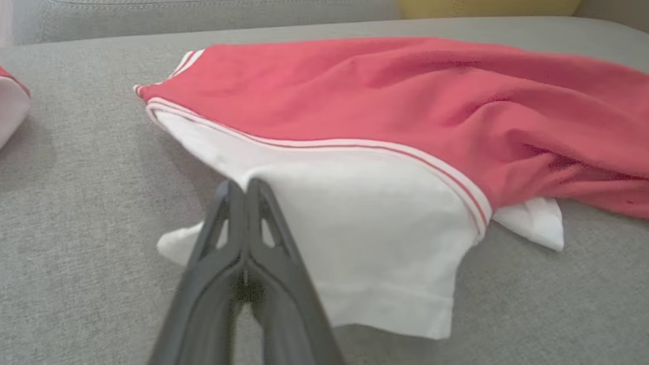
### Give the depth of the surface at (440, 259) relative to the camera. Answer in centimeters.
17.2

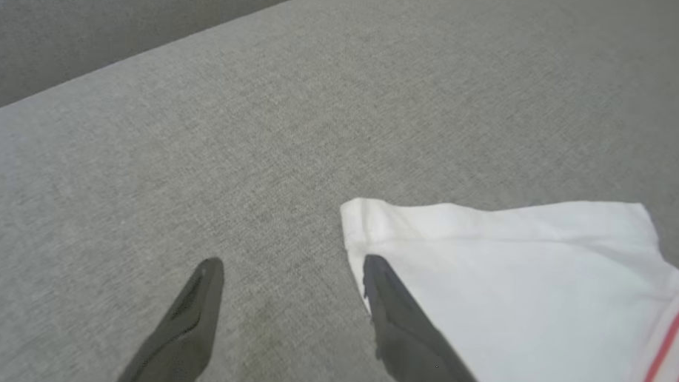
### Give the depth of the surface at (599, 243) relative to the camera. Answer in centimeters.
16.1

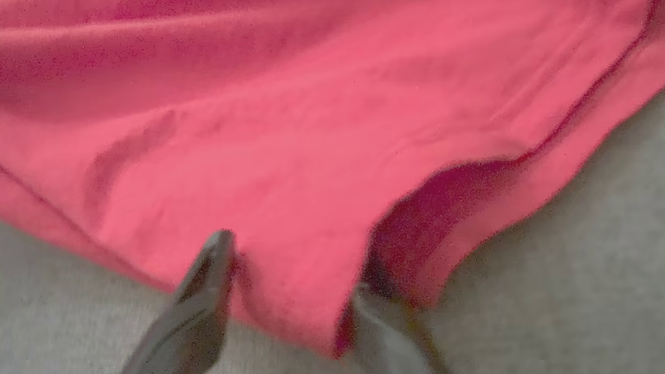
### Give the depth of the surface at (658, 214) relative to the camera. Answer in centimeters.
11.2

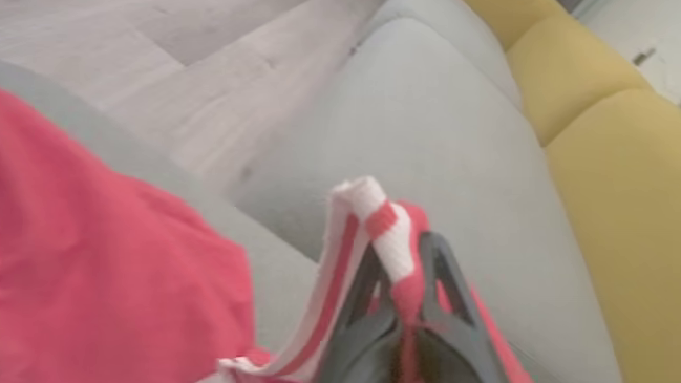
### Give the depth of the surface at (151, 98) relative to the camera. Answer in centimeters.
103.1

